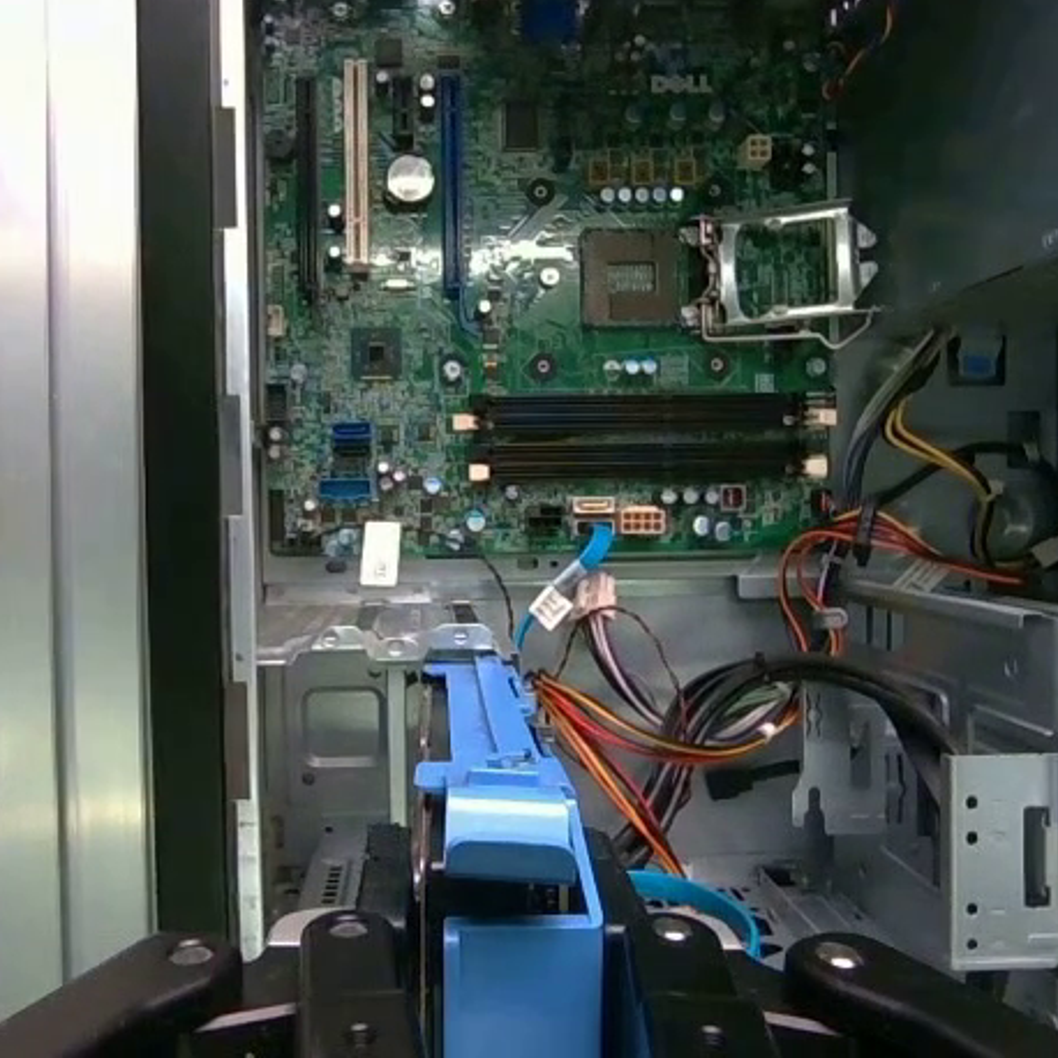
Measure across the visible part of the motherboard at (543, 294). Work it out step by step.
Actual span ≈ 21.9 cm
Edge pixels: (542, 41), (546, 552)
Apparent span = √((546 − 542)² + (552 − 41)²) = 511 px
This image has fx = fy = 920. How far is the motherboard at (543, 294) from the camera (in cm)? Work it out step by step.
Distance = focal length × actual span ÷ apparent span = 920 × 21.9 ÷ 511 = 39.4 cm
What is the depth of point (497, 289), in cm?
39.0
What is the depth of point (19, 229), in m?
0.407
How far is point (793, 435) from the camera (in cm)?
38.8
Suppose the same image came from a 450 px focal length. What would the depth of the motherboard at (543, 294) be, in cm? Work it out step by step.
Distance = focal length × actual span ÷ apparent span = 450 × 21.9 ÷ 511 = 19.3 cm
